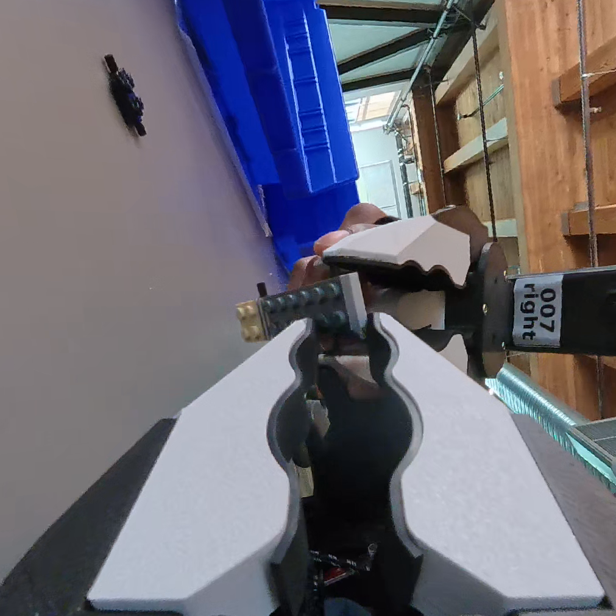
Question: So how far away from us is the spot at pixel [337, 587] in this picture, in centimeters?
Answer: 26.8 centimeters or so.

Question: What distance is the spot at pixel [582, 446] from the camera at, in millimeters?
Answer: Close to 3534 millimeters.

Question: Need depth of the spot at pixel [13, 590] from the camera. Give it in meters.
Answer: 0.063 meters from the camera.

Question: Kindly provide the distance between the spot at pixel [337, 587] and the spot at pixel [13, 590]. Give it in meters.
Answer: Somewhere around 0.248 meters.

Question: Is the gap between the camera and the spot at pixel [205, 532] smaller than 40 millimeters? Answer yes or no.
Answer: no

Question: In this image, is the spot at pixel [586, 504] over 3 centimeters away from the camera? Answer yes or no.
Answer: yes

